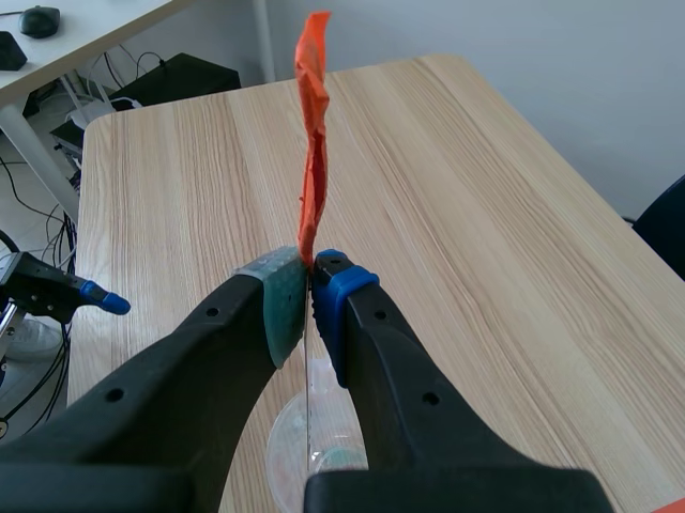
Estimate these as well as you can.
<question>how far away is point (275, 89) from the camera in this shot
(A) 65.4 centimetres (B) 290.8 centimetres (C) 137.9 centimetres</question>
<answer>A</answer>
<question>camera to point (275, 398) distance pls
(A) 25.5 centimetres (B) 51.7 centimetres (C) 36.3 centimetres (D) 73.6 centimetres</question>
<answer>C</answer>
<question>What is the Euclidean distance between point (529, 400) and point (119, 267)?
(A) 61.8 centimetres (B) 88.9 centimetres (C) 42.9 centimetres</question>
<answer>C</answer>
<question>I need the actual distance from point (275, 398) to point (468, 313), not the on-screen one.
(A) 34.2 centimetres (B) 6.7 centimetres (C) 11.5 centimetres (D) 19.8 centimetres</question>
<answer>D</answer>
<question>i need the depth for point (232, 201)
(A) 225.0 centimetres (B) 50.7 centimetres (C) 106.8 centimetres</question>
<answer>B</answer>
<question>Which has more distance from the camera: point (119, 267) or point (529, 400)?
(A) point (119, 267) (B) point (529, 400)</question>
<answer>A</answer>
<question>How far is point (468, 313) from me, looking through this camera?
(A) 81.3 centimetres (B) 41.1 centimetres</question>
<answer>B</answer>
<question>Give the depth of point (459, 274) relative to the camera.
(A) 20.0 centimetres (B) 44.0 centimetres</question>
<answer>B</answer>
